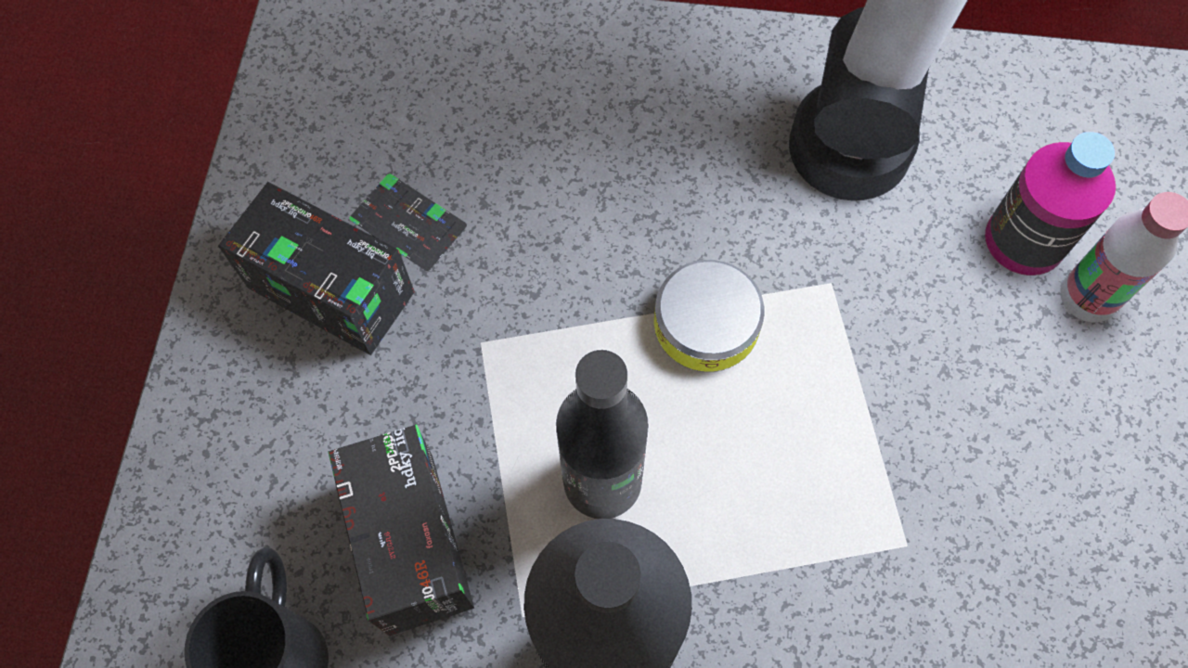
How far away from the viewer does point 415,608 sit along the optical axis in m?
0.738

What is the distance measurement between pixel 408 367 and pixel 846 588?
374 millimetres

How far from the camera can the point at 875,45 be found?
784mm

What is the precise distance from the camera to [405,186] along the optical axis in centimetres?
94.0

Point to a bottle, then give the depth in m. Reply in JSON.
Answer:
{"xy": [607, 598], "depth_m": 0.501}

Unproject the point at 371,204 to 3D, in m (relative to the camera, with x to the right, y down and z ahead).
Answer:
(-0.187, -0.109, 0.934)

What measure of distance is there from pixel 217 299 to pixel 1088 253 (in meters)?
0.689

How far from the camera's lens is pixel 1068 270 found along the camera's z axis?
90.5cm

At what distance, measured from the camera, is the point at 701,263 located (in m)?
0.872

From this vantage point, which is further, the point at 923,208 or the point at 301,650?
the point at 923,208

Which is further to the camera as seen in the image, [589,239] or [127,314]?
[127,314]

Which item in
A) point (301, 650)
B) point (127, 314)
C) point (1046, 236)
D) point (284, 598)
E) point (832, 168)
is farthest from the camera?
point (127, 314)

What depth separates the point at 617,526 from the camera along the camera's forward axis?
580 millimetres

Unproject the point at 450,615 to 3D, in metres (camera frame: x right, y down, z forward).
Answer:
(-0.104, 0.204, 0.801)

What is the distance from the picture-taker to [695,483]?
83.9cm

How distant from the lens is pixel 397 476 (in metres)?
0.763

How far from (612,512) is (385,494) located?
0.547 feet

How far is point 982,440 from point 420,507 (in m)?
0.428
